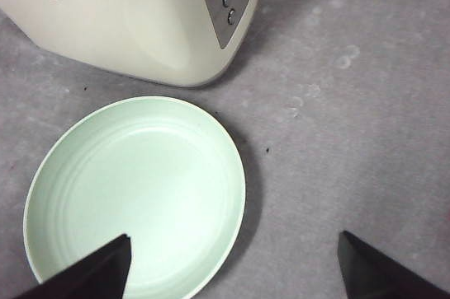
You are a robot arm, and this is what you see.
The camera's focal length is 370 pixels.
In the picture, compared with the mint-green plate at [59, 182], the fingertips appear lower.
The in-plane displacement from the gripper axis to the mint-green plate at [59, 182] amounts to 16.6 centimetres to the left and 8.0 centimetres down.
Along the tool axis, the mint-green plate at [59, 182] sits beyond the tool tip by 21.8 centimetres.
